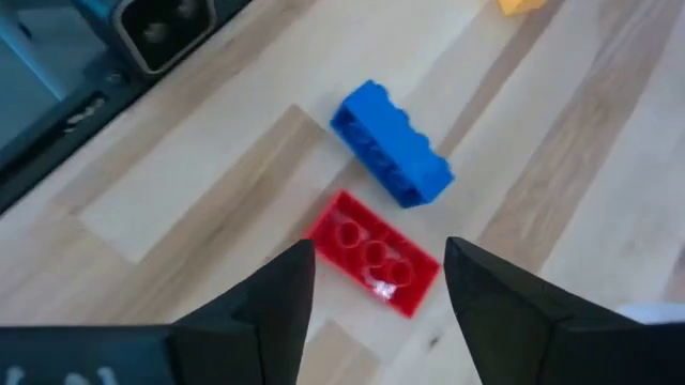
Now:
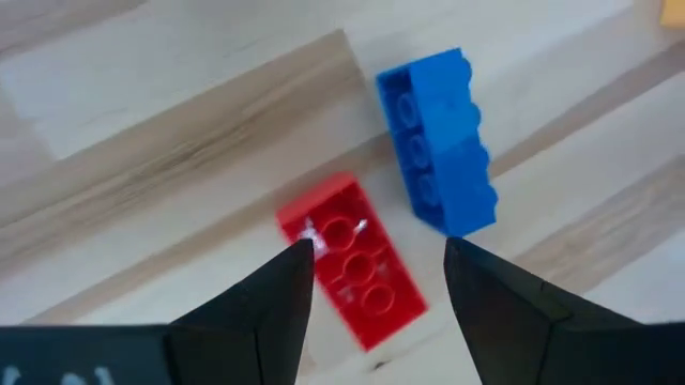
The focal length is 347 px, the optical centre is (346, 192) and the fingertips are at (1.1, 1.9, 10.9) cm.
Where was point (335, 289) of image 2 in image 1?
[362, 274]
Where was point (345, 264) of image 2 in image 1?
[363, 253]
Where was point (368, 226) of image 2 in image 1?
[369, 220]
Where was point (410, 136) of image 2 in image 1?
[368, 148]
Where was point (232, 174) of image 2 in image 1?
[259, 226]
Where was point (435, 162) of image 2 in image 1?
[395, 159]
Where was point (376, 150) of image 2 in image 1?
[353, 174]
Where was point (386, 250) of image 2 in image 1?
[391, 233]
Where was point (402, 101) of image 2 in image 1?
[354, 128]
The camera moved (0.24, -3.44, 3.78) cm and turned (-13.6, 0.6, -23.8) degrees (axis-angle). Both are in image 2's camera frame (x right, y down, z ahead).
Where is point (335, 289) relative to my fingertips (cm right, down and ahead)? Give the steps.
In image 1: (362, 274)
Lens distortion: small
Corrected for the turn = (362, 274) rotated by (13.6, -0.6, 23.8) degrees = (341, 191)
Parallax in y = 191 - 289 = -98 px
Pixels from centre = 191 - 192 = -1 px
Depth = (focal length · move down - pixels from centre · move ahead) / parallax = (347 · (-3.44) - (-1) · 3.78) / (-98) = (-1193.68 - (-3.78)) / (-98) = -1189.9 / (-98) = 12.1 cm
Right of the camera = (x - centre x) · depth / focal length = (335 - 346) · 12.1 / 347 = -0.4 cm
Down from the camera = (y - centre y) · depth / focal length = (289 - 192) · 12.1 / 347 = 3.4 cm
From the fingertips = (right, down, depth) - fingertips = (-0.4, 3.4, 12.1) - (1.1, 1.9, 10.9) = (-1.5, 1.5, 1.2) cm
Would the fingertips close on that exact spot? no
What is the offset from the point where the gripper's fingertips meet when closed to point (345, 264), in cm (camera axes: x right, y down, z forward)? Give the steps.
In image 1: (363, 253)
Lens distortion: small
Corrected for the turn = (363, 253) rotated by (13.6, -0.6, 23.8) degrees = (350, 173)
Parallax in y = 173 - 264 = -91 px
Pixels from centre = 173 - 192 = -19 px
Depth = (focal length · move down - pixels from centre · move ahead) / parallax = (347 · (-3.44) - (-19) · 3.78) / (-91) = (-1193.68 - (-71.82)) / (-91) = -1121.86 / (-91) = 12.3 cm
Right of the camera = (x - centre x) · depth / focal length = (345 - 346) · 12.3 / 347 = 0.0 cm
Down from the camera = (y - centre y) · depth / focal length = (264 - 192) · 12.3 / 347 = 2.6 cm
From the fingertips = (right, down, depth) - fingertips = (0.0, 2.6, 12.3) - (1.1, 1.9, 10.9) = (-1.1, 0.7, 1.4) cm
Would the fingertips close on that exact spot? maybe
